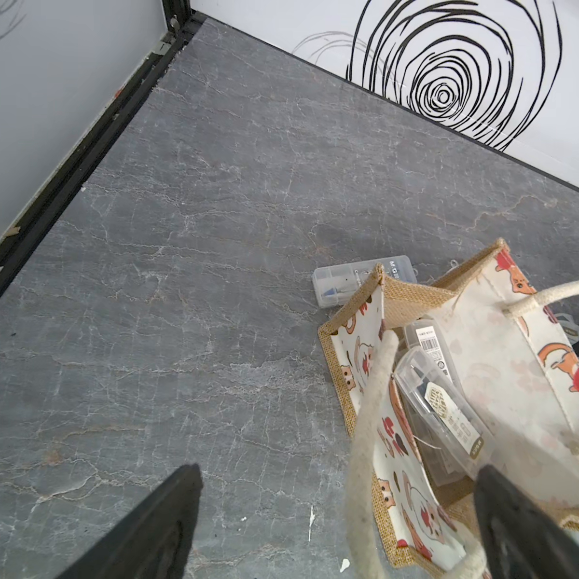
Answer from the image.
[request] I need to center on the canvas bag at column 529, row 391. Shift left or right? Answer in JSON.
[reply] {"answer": "right"}
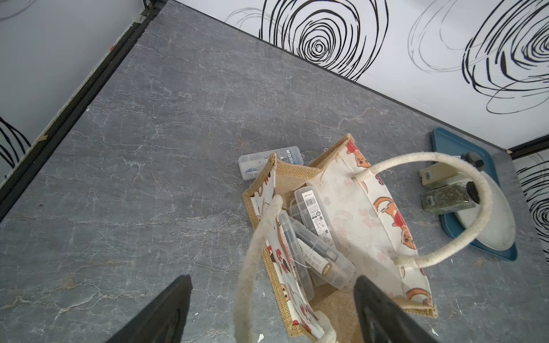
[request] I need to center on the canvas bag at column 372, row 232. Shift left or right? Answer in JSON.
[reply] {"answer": "right"}
